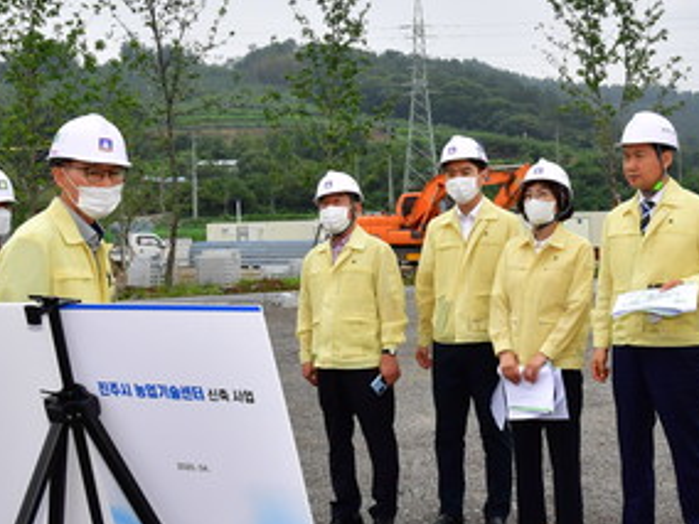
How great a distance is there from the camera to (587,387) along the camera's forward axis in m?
9.28

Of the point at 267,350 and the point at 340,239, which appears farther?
the point at 340,239

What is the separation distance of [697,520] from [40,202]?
16.3 m

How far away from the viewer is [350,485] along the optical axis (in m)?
5.61

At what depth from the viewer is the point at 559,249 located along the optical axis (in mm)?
5009

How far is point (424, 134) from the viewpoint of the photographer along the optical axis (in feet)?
169

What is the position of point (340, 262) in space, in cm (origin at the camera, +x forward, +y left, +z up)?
(562, 4, 0)

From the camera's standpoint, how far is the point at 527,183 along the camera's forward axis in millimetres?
5097

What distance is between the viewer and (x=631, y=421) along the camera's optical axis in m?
4.63

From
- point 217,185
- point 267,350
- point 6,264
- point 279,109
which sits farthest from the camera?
point 217,185

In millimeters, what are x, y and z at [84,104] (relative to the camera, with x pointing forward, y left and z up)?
(17497, 4466, 2719)

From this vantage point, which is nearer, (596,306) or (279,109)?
(596,306)

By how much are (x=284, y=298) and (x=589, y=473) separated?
1128cm

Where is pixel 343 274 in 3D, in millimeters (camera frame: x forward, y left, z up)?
(5590, 25, -66)

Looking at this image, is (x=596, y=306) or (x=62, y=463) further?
(x=596, y=306)

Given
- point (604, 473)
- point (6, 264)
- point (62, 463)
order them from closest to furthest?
1. point (62, 463)
2. point (6, 264)
3. point (604, 473)

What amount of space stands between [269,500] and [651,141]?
2.98 m

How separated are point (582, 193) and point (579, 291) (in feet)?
171

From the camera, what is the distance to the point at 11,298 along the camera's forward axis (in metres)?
3.29

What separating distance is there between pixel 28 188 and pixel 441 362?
41.5 feet

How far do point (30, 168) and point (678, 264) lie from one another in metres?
14.3

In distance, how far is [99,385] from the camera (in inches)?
96.3

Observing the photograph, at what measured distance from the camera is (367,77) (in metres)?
23.3
